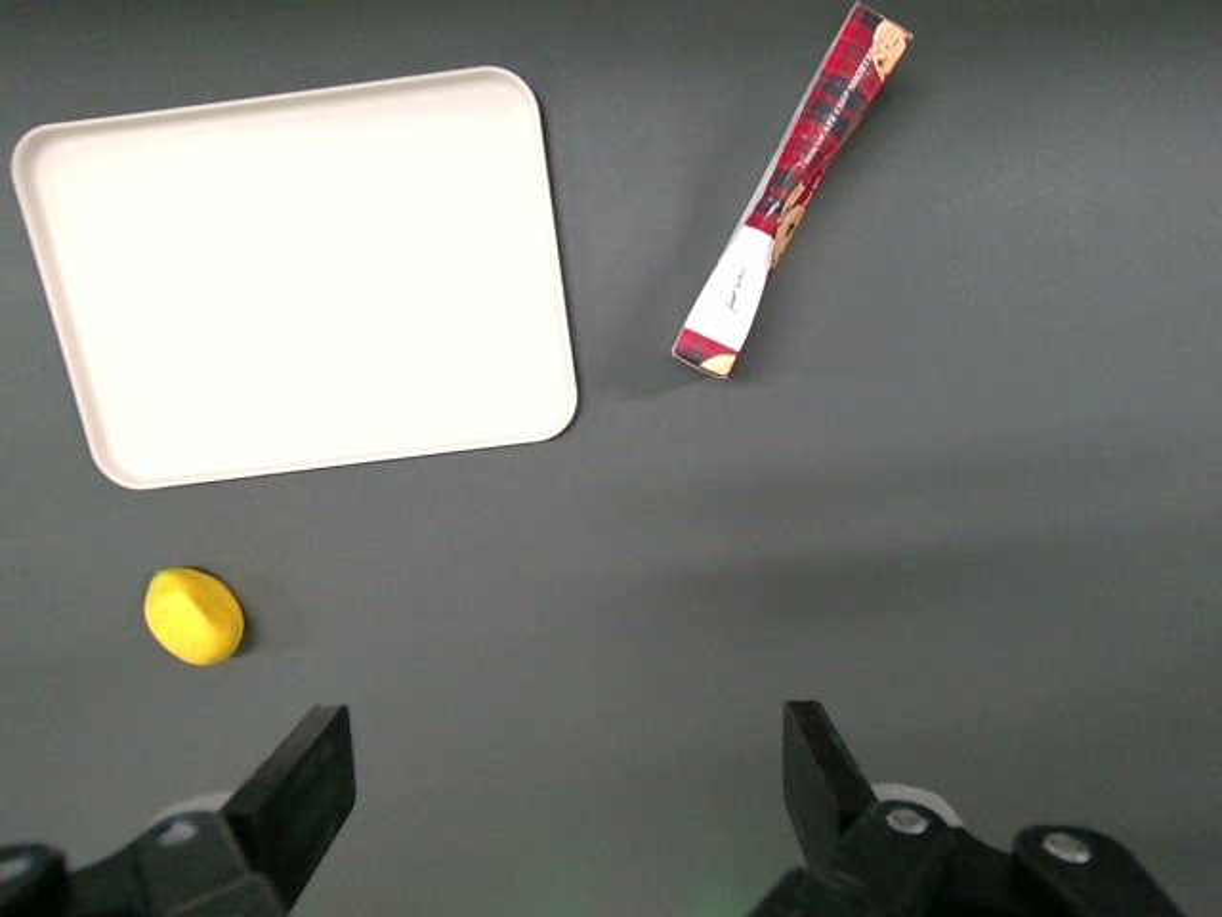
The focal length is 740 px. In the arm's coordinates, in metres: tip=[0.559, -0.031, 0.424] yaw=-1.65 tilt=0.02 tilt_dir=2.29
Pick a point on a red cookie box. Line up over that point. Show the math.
Red cookie box: at (795, 186)
Spot straight below the gripper: (606, 436)
Gap right in the picture ≈ 0.119 m
Gap up in the picture ≈ 0.167 m
Picture right, in the arm's axes = (cos(yaw), sin(yaw)) = (cos(-1.65), sin(-1.65)) = (-0.079, -0.997)
Picture up, in the arm's axes = (-sin(yaw), cos(yaw)) = (0.997, -0.079)
Move = gap right × picture right + gap up × picture up = 0.119 × (-0.079, -0.997) + 0.167 × (0.997, -0.079) = (0.157, -0.132) m
Target = tip + move = (0.559, -0.031) + (0.157, -0.132) = (0.716, -0.163) m
Length of the move = √(0.157² + (-0.132)²) = 0.205 m
Lined up already (within 0.02 m)? 0.205 ≥ 0.02, so no
